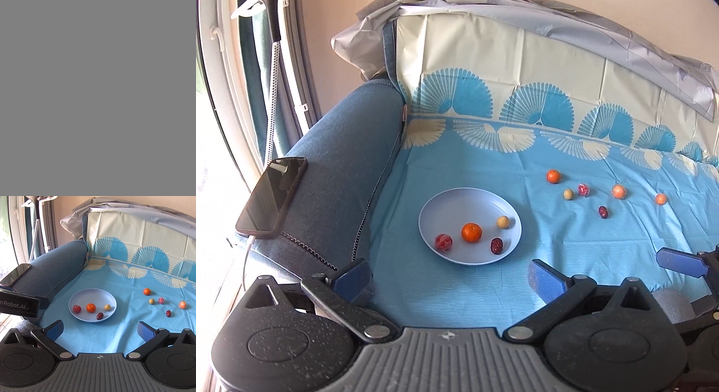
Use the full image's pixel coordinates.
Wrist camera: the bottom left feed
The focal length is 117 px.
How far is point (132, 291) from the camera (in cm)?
58.9
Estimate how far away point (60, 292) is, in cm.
55.8
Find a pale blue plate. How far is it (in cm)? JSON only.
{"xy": [86, 294], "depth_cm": 53.9}
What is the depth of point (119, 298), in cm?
54.7
